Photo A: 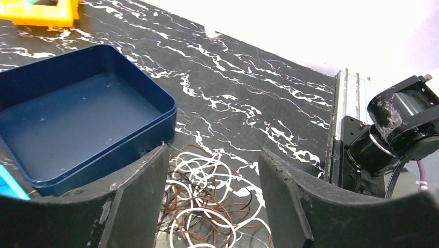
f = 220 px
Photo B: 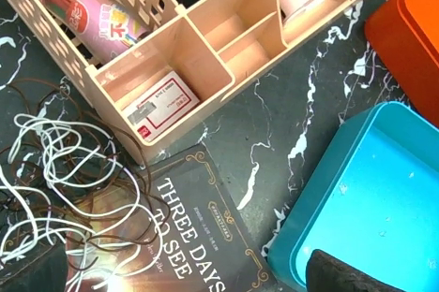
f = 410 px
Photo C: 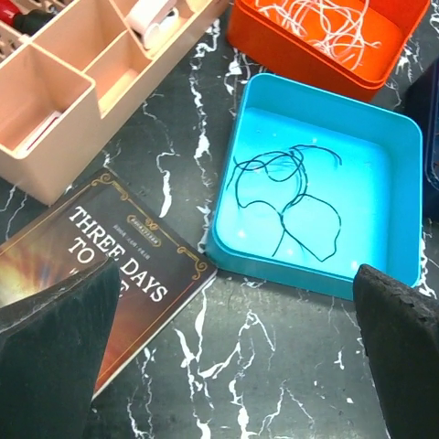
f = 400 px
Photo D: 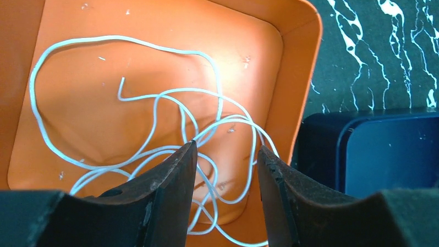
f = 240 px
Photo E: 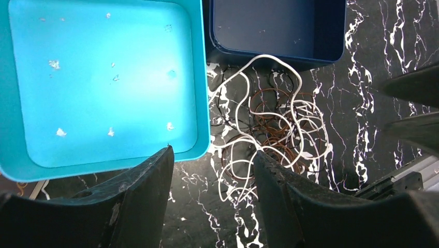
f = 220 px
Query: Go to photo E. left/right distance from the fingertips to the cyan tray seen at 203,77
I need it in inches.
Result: 0.4 left
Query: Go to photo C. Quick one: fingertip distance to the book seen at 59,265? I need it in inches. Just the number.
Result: 9.1
